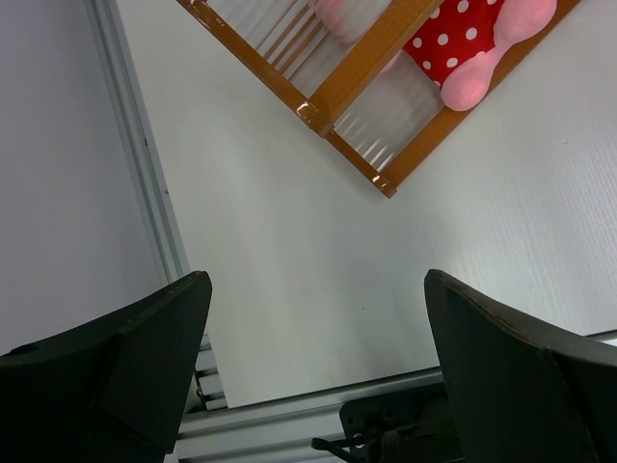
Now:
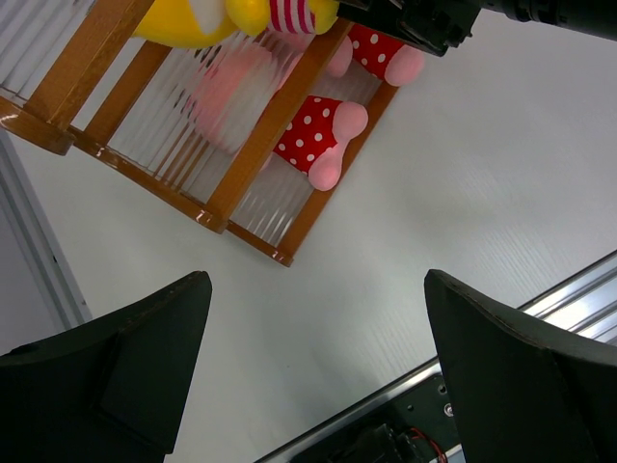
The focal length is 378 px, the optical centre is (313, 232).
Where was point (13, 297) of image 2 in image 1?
[104, 173]
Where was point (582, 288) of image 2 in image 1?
out of view
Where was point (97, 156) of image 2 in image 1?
[188, 6]
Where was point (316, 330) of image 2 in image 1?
[405, 277]
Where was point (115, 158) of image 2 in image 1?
[211, 17]
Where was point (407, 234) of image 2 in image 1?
[551, 189]
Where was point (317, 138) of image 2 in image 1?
[469, 35]
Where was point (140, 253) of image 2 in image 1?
[228, 150]
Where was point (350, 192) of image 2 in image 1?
[488, 120]
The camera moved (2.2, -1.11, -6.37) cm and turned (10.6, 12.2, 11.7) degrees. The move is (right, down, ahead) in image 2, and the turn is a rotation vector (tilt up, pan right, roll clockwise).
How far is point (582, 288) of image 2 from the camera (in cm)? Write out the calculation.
Match in image 1: out of view, so can't triangulate
Depth by eye ≈ 41.1 cm
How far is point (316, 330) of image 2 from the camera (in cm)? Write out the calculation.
Match in image 1: (405, 277)
Lens distortion: small
Without the rotation = (405, 277) rotated by (-10.6, -12.2, -11.7) degrees = (339, 336)
Shift in x = 339 − 316 = 23 px
Pixels from centre = 339 − 313 = 26 px
Depth = (focal length × move right − pixels from centre × move ahead) / shift = (378 × 2.2 − 26 × (-6.37)) / 23 = (831.6 − (-165.62)) / 23 = 997.22 / 23 = 43.4 cm
